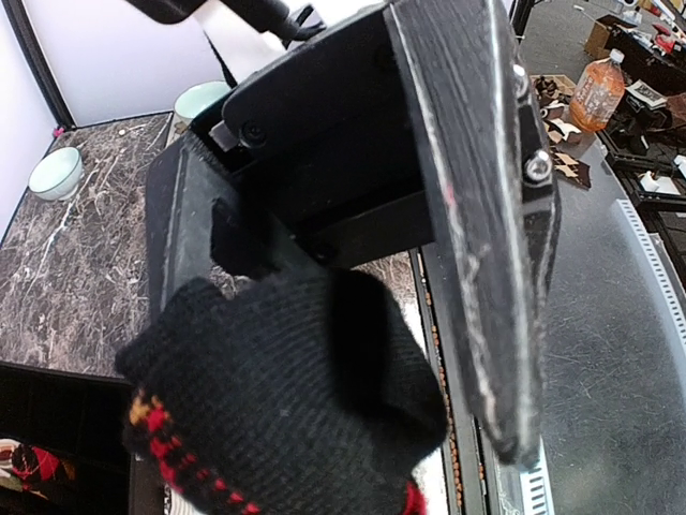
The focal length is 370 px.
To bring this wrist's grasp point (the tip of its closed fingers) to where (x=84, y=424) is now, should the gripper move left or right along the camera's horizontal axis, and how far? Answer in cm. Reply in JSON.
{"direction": "left", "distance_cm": 26.8}

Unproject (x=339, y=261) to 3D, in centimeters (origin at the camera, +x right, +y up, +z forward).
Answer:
(0.2, -0.1, 12.5)

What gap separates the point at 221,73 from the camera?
0.714 metres

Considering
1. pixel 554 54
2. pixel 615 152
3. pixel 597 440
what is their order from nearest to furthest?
1. pixel 597 440
2. pixel 615 152
3. pixel 554 54

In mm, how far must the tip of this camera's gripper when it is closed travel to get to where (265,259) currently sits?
60

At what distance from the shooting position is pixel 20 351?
1.262 ft

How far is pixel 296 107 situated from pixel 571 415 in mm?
470

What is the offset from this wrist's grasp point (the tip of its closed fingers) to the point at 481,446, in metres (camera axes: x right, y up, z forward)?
(0.164, -0.157, 0.261)

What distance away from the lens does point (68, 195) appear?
0.534 m

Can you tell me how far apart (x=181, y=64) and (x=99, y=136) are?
0.756 ft

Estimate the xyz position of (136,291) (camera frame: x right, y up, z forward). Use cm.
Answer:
(-26.6, -4.4, 44.8)

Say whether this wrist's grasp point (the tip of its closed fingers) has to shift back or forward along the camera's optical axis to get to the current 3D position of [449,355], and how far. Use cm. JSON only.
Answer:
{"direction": "forward", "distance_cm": 32.0}

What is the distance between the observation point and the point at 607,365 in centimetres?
39.4

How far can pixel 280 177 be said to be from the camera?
0.104 meters

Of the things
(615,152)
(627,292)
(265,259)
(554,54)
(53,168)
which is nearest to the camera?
(265,259)

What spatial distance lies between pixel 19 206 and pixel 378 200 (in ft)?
2.514

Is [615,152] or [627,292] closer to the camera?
[627,292]

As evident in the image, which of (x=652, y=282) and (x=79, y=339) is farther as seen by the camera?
(x=652, y=282)

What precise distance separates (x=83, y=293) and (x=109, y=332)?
0.085 metres

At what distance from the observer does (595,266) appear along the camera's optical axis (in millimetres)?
480

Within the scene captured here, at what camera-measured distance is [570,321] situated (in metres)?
0.431

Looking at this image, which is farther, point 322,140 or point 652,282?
point 652,282

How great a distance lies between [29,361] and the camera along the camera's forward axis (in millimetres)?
379

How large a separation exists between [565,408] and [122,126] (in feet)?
2.969

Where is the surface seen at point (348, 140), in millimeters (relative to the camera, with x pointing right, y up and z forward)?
(4, 31, 94)

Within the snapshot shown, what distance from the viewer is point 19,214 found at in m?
0.520
